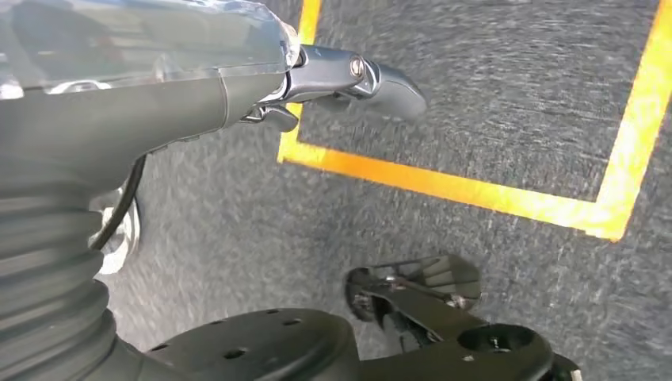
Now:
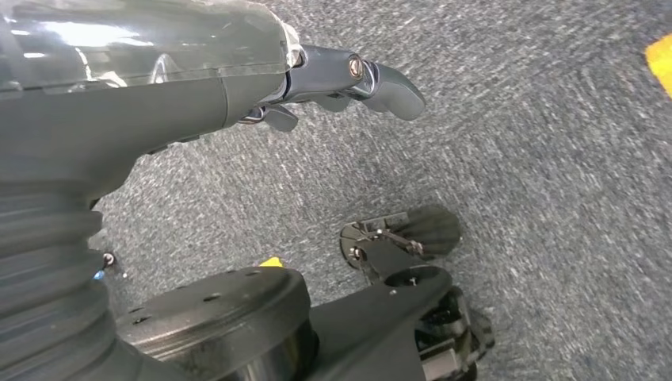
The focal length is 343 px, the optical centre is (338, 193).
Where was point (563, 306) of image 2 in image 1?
out of view
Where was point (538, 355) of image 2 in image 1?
out of view
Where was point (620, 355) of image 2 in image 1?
out of view
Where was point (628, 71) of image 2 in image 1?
out of view
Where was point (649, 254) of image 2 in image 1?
out of view
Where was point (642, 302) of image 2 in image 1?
out of view
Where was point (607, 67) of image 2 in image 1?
out of view
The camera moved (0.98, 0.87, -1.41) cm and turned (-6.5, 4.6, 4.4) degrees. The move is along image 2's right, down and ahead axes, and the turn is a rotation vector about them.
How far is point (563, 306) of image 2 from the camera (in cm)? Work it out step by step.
Same point in image 1: out of view, so can't triangulate
Depth ≈ 39.8 cm
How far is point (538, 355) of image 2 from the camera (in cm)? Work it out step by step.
Same point in image 1: out of view, so can't triangulate
Depth ≈ 42.0 cm
